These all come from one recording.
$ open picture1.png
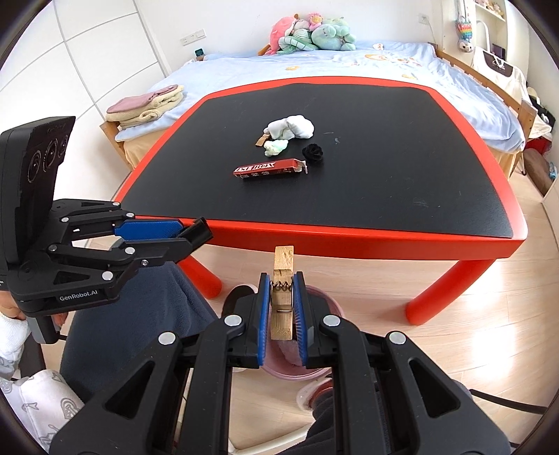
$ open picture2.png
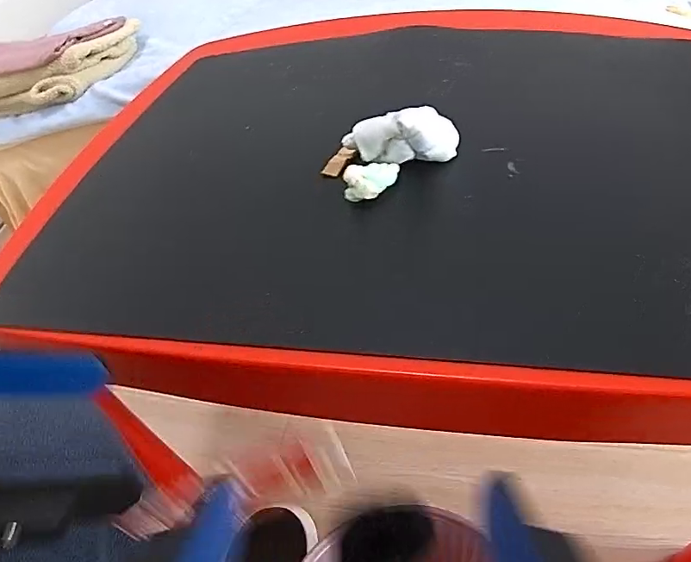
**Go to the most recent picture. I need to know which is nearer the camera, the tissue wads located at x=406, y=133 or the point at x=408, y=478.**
tissue wads located at x=406, y=133

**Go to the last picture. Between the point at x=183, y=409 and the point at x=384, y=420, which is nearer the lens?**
point at x=384, y=420

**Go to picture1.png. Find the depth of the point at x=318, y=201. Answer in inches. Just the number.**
9.4

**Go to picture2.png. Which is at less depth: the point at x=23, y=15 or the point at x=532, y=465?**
point at x=532, y=465

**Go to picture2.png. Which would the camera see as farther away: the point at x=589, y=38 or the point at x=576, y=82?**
point at x=589, y=38

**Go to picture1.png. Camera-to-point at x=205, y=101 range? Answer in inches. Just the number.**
21.8

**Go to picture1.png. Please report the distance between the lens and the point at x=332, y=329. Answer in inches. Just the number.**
2.9

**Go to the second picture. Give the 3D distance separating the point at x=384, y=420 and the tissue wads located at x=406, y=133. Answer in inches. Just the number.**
6.9

